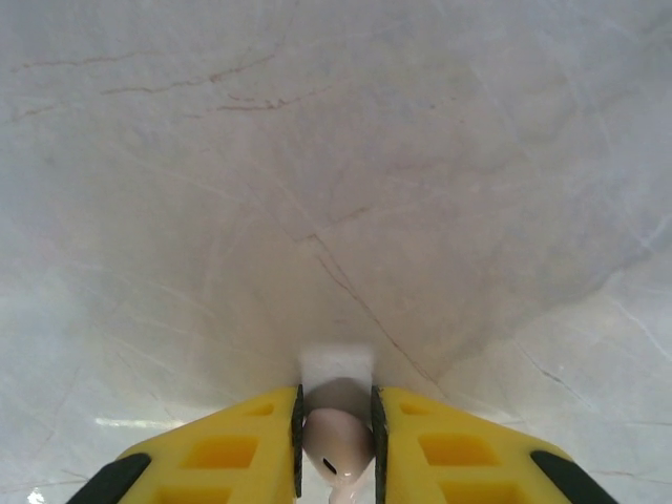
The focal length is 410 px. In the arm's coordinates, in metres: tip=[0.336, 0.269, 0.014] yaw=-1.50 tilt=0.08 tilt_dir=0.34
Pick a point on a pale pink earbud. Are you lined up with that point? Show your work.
Pale pink earbud: pixel (337, 433)
Where the gripper would land: (337, 409)
Offset right in the picture ≈ 0.001 m
Offset up in the picture ≈ -0.002 m
Picture right, in the arm's axes = (cos(yaw), sin(yaw)) = (cos(-1.50), sin(-1.50)) = (0.071, -0.997)
Picture up, in the arm's axes = (-sin(yaw), cos(yaw)) = (0.997, 0.071)
Move = offset right × picture right + offset up × picture up = 0.001 × (0.071, -0.997) + (-0.002) × (0.997, 0.071) = (-0.002, -0.001) m
Goal = tip + move = (0.336, 0.269) + (-0.002, -0.001) = (0.334, 0.268) m
Distance to move = √((-0.002)² + (-0.001)²) = 0.002 m
Lined up (within 0.02 m)? 0.002 < 0.02, so yes
